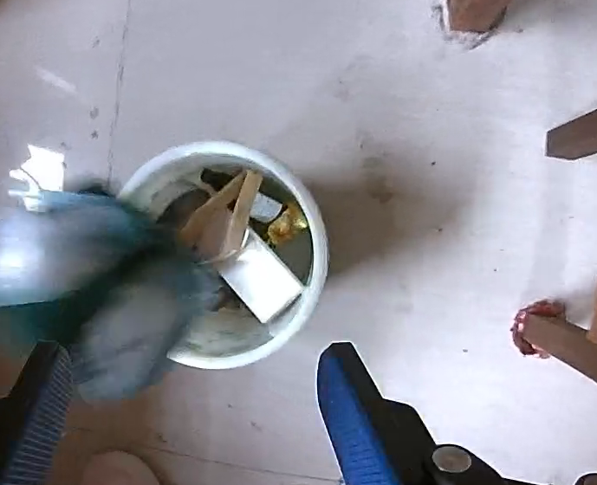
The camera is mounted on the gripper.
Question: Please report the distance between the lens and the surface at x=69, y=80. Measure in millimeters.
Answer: About 587 millimeters.

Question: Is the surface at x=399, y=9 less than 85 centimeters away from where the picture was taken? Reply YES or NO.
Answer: YES.

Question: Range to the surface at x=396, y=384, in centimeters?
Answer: About 58.4 centimeters.

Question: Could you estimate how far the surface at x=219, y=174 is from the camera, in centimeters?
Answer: About 48.4 centimeters.

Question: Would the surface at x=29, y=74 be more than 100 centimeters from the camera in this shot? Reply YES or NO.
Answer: NO.

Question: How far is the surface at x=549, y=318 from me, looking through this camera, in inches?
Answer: About 20.2 inches.

